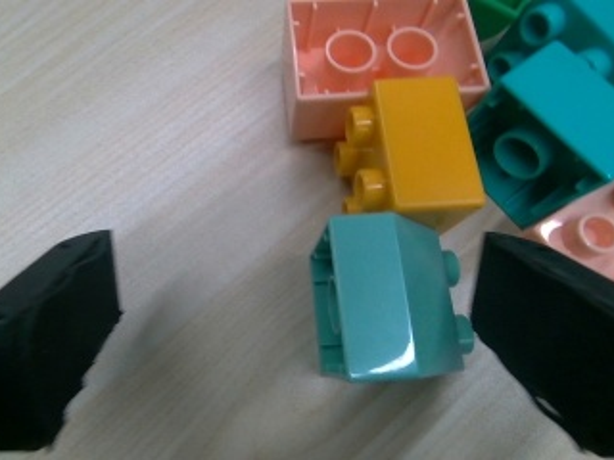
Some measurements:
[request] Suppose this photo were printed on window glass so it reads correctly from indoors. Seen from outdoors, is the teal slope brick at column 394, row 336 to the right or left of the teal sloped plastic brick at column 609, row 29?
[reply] right
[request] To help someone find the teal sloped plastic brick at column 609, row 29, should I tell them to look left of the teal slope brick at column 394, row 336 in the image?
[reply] no
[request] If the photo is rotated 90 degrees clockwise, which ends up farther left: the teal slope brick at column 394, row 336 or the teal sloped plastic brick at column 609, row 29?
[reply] the teal slope brick
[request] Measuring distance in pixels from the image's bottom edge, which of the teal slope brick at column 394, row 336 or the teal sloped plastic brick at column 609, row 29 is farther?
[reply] the teal sloped plastic brick
